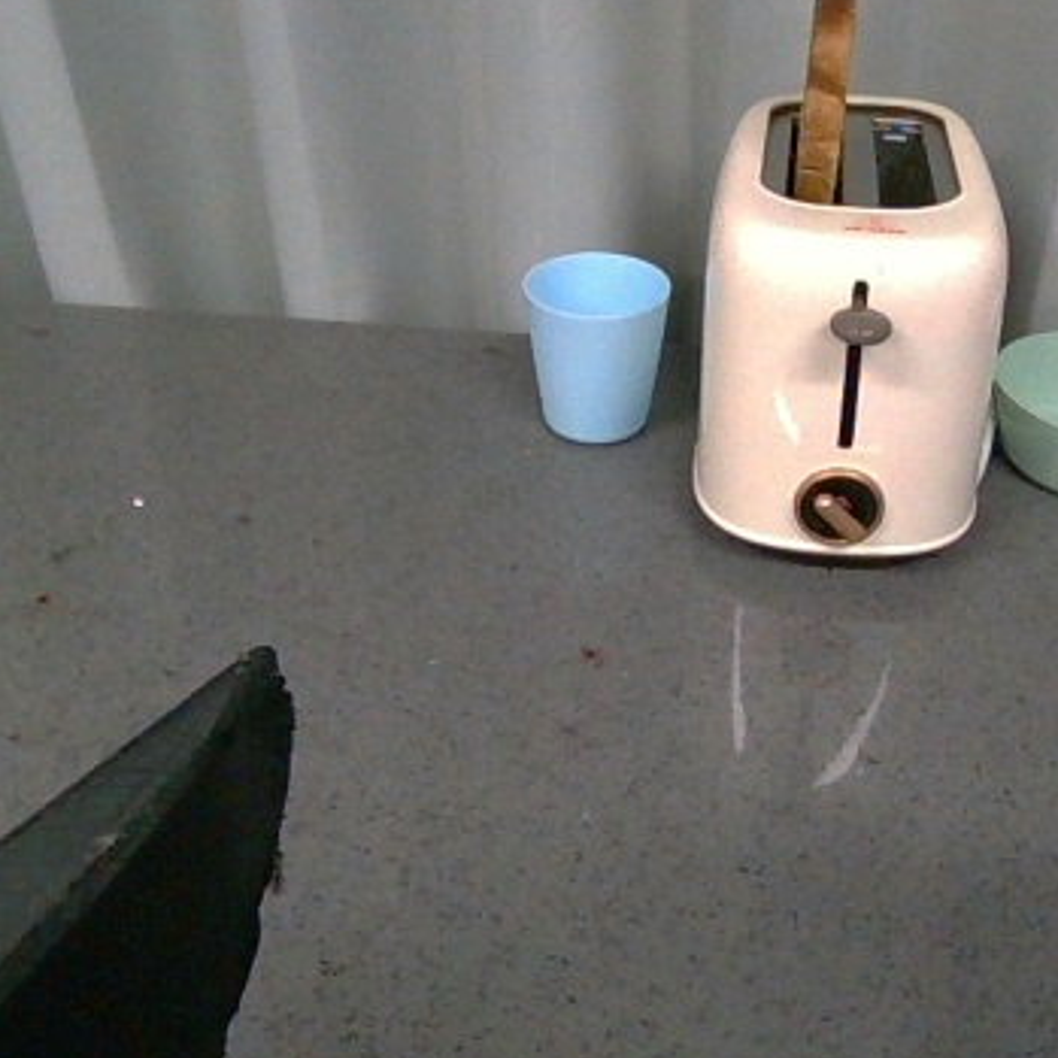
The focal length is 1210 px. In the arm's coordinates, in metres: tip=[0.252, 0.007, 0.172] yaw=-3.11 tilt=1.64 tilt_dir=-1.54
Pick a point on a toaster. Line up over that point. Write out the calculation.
Toaster: at (850, 344)
Spot straight below the gripper: below the image
Error right in the image ≈ 0.064 m
Error up in the image ≈ 0.357 m
Image right, in the arm's axes = (cos(yaw), sin(yaw)) = (cos(-3.11), sin(-3.11)) = (-1.000, -0.032)
Image up, in the arm's axes = (-sin(yaw), cos(yaw)) = (0.032, -1.000)
Move = error right × image right + error up × image up = 0.064 × (-1.000, -0.032) + 0.357 × (0.032, -1.000) = (-0.053, -0.359) m
Goal = tip + move = (0.252, 0.007) + (-0.053, -0.359) = (0.199, -0.352) m
Length of the move = √((-0.053)² + (-0.359)²) = 0.363 m
Lined up before the move (within 0.02 m)? 0.363 ≥ 0.02, so no
